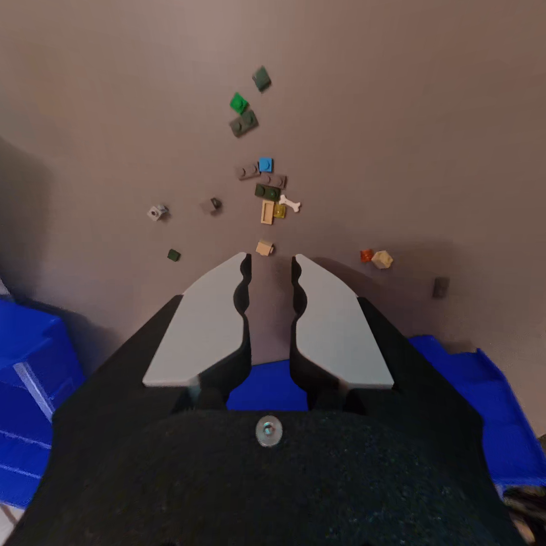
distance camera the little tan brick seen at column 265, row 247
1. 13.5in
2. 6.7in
2.
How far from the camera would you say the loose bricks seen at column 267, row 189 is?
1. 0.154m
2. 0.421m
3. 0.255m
1.
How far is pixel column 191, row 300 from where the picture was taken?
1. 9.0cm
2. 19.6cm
1.
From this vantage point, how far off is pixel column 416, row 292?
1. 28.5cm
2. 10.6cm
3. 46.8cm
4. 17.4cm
4.
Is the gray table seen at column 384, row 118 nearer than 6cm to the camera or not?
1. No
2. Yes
1.
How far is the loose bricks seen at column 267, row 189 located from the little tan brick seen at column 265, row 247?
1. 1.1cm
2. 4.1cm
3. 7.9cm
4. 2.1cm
2.
